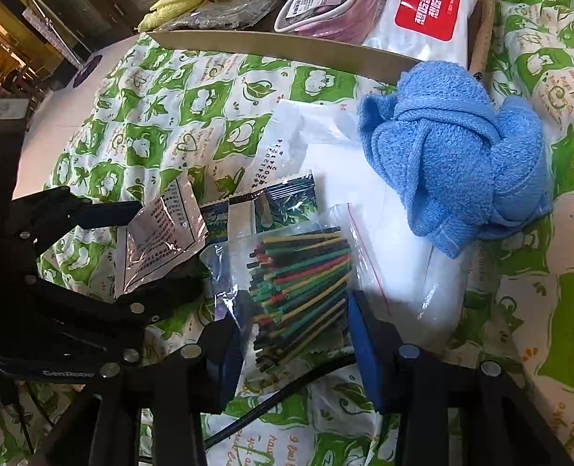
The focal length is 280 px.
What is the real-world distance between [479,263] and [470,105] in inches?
2.88

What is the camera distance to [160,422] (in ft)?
0.15

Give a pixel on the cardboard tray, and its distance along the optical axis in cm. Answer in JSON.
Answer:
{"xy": [285, 47], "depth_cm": 16.6}

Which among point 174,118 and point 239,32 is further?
point 174,118

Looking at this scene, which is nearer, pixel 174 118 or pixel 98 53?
pixel 174 118

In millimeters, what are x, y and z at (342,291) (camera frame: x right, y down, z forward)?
(23, 25, 115)

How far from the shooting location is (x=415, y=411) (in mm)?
47

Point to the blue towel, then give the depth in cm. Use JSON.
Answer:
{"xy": [455, 162], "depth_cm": 9.0}

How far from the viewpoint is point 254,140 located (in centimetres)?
17.3

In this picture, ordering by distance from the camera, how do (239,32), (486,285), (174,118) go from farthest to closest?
(174,118)
(239,32)
(486,285)

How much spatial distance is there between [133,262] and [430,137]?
0.18m

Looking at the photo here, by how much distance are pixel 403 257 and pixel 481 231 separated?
1.55 inches

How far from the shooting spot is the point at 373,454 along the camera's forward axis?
0.316 feet

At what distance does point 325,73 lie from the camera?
16.8 cm

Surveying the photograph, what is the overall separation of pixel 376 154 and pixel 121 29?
2203 millimetres

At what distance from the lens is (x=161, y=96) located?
0.20 m

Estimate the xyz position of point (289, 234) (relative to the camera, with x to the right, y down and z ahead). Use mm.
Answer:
(1, 1, 131)

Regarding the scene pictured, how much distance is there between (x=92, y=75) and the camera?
1.40 m

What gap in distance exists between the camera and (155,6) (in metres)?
0.18
